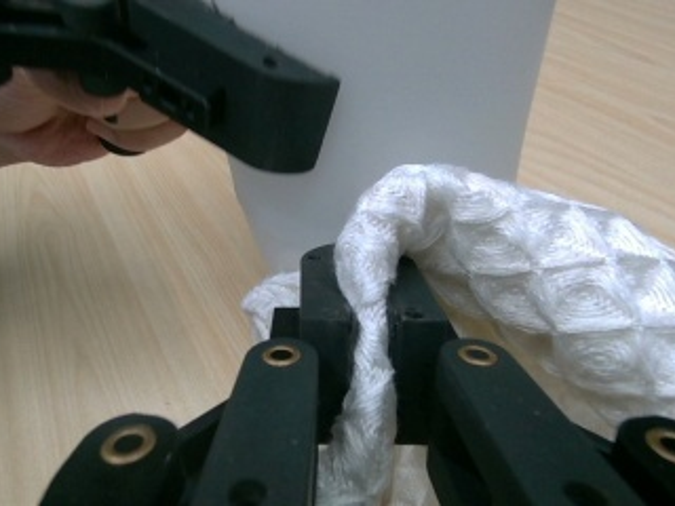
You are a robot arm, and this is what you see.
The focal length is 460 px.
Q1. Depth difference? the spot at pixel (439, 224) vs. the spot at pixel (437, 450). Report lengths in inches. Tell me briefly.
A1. 1.0 inches behind.

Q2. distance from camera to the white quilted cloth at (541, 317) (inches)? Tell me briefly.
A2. It's roughly 4.0 inches from the lens.

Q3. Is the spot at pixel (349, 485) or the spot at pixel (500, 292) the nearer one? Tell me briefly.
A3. Looks like the spot at pixel (349, 485).

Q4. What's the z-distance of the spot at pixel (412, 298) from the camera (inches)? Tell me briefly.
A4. Roughly 3.4 inches.

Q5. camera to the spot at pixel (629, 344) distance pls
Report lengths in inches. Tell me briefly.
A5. I'd estimate 3.7 inches.

